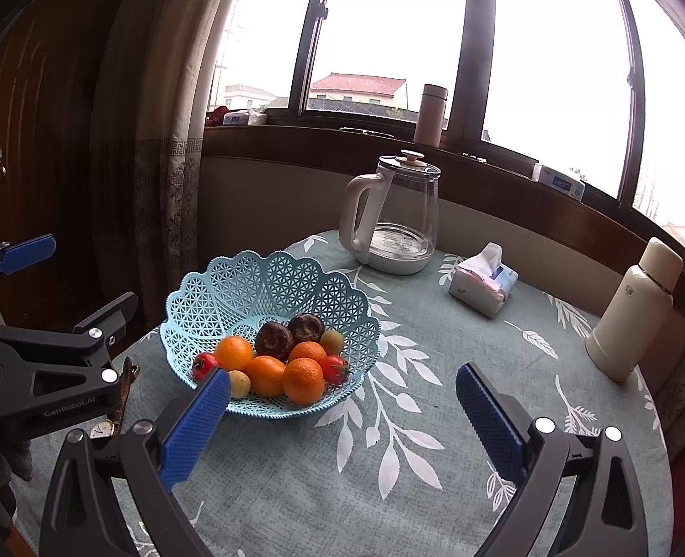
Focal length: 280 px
the blue lattice basket seen at (x=273, y=282) depth from viewpoint (m)	0.345
the spot at pixel (x=536, y=150) depth from viewpoint (m)	0.597
the fruits seen at (x=271, y=362) depth from viewpoint (m)	0.238
the counter seen at (x=438, y=442) depth from viewpoint (m)	0.220
the spot at pixel (x=162, y=390) depth from viewpoint (m)	0.209
the spot at pixel (x=243, y=99) depth from viewpoint (m)	0.879
estimated depth of the spot at pixel (x=196, y=408) (m)	0.080
